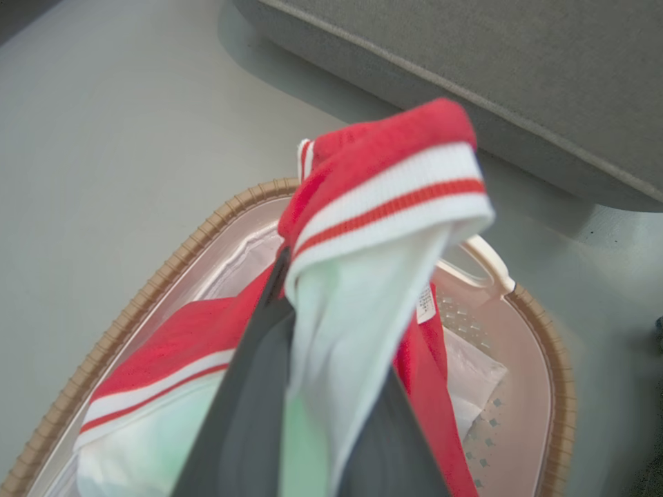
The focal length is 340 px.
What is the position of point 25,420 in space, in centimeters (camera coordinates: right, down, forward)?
(-25.4, 14.5, 25.0)

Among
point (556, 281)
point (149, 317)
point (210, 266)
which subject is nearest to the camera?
point (149, 317)

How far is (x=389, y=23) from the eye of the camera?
27.2 centimetres

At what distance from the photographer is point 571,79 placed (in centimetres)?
25.0

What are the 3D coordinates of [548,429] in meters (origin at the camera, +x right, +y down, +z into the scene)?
(0.115, 0.096, 0.186)

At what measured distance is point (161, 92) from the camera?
358mm

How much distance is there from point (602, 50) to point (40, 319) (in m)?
0.485

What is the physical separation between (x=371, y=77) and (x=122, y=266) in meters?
0.315

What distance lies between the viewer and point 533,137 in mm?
316

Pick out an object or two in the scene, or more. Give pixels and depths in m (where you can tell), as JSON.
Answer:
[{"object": "white liner", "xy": [473, 373], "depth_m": 0.231}, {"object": "clothing", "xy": [384, 172]}]

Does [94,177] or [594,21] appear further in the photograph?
[94,177]

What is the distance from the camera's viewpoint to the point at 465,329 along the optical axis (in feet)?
0.764

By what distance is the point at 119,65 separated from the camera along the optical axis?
0.356m

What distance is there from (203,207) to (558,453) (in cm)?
32.3

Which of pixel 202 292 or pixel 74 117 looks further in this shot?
pixel 74 117

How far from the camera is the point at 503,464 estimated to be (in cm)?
19.2

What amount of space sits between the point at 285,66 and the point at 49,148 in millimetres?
280

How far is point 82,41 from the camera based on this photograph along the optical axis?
0.356 meters
